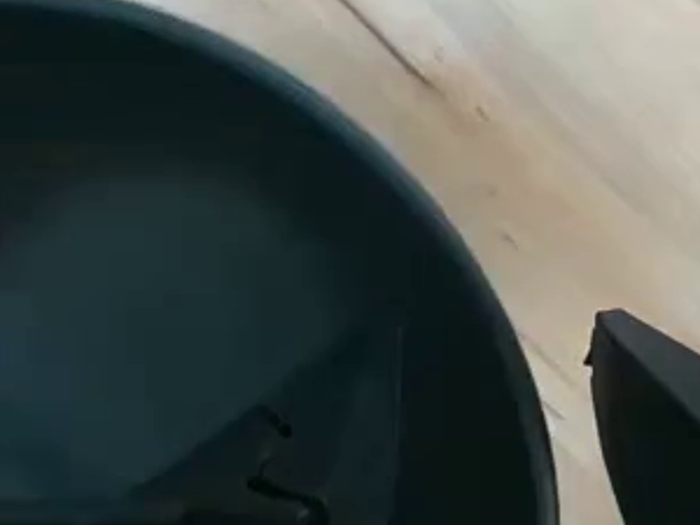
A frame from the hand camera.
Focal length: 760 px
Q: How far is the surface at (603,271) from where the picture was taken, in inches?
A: 6.4 inches
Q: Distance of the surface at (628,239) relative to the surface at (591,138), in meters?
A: 0.024 meters
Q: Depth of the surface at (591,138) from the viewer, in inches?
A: 6.2 inches
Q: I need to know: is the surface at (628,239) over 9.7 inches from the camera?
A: no
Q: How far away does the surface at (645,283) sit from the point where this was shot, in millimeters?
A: 163 millimeters
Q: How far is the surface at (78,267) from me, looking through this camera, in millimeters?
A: 162 millimeters
